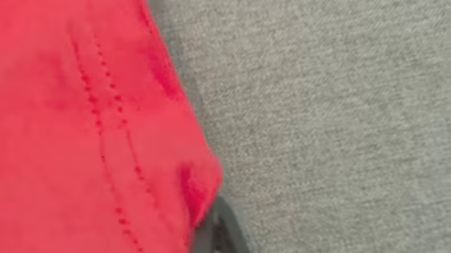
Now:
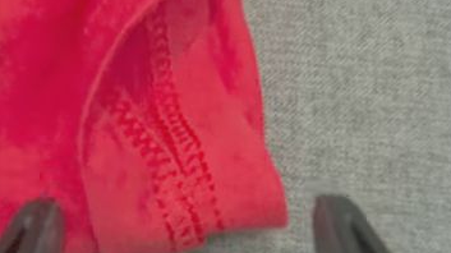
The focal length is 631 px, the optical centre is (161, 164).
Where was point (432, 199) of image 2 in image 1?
out of view
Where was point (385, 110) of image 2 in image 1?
out of view
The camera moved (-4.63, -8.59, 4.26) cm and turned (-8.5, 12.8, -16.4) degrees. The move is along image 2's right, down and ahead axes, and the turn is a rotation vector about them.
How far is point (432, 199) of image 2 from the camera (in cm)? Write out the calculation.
Match in image 1: out of view, so can't triangulate
Depth by eye ≈ 13.3 cm
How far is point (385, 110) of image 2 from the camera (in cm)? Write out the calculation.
Match in image 1: out of view, so can't triangulate
Depth by eye ≈ 13.8 cm
